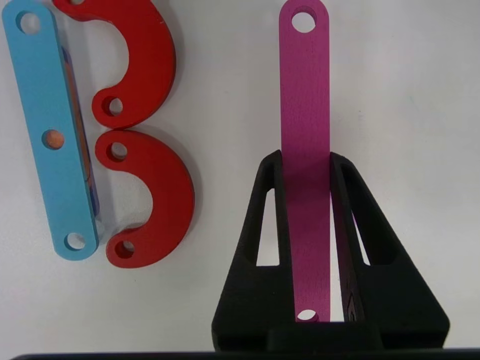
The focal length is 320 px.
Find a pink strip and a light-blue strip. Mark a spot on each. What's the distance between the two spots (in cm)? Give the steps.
Pink strip: pixel (305, 99), depth ≈ 12.3 cm
Light-blue strip: pixel (48, 130), depth ≈ 14.8 cm
Gap across the image ≈ 11.8 cm
Depth gap = 14.8 − 12.3 = 2.5 cm
Straight-line distance = √(gap across the image² + depth gap²) = √(11.8² + 2.5²) = 12.1 cm
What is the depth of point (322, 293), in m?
0.136
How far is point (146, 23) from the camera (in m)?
0.150
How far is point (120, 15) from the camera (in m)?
0.148
